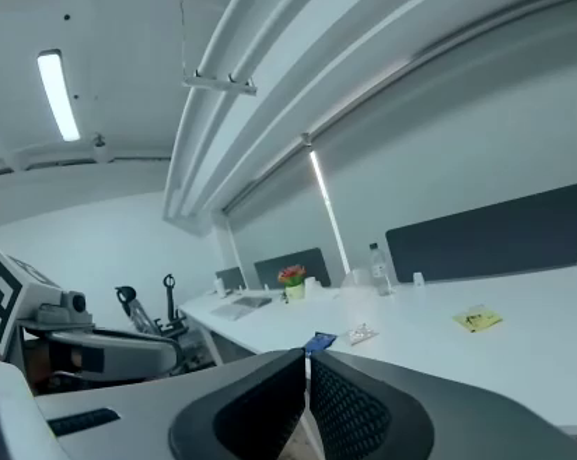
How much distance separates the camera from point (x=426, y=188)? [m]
0.916
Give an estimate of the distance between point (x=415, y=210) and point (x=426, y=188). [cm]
12.9
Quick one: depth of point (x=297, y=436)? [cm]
89.2
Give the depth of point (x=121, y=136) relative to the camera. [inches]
107.0
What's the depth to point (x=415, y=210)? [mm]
983
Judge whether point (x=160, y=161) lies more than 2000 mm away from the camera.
Yes.
